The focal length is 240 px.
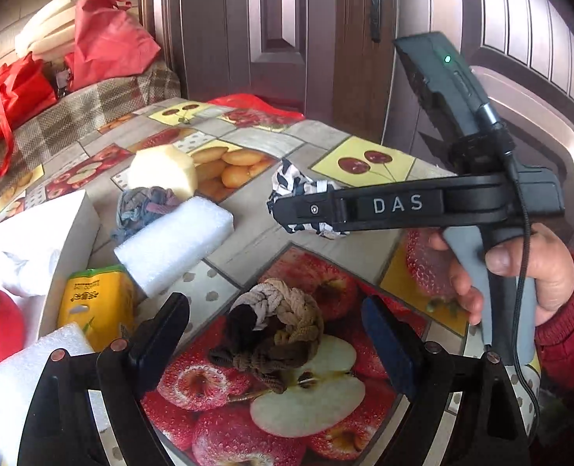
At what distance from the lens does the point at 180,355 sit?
118 mm

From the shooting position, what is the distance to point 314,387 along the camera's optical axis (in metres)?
0.110

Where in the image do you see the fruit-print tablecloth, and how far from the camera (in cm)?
(305,394), 10.7 cm

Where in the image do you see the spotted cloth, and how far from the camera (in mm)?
[297,183], 165 mm

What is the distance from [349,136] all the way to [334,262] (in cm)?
24.1

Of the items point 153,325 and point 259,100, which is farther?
point 259,100

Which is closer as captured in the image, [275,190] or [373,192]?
[373,192]

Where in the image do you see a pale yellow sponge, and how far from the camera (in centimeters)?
(161, 168), 18.0 centimeters

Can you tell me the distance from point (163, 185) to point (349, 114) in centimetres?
39.6

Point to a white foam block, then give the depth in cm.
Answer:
(176, 242), 15.9 cm

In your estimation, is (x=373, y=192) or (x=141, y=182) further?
(x=141, y=182)

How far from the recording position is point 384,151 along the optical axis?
30.3 centimetres

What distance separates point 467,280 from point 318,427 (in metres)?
0.114

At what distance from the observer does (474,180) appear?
0.069 metres

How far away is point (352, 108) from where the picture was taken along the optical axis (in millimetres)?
421

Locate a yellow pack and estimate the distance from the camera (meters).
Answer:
(95, 308), 0.104 meters

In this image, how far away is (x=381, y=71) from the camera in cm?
34.1

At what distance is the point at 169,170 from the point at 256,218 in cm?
8.7

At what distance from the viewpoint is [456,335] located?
0.127m

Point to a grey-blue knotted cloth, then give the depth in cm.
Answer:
(141, 211), 17.1 cm

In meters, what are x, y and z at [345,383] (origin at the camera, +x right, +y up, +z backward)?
(0.033, -0.083, -0.111)

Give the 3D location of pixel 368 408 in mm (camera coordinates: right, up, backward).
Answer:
(46, -95, -100)

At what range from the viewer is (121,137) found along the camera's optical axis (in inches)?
14.25
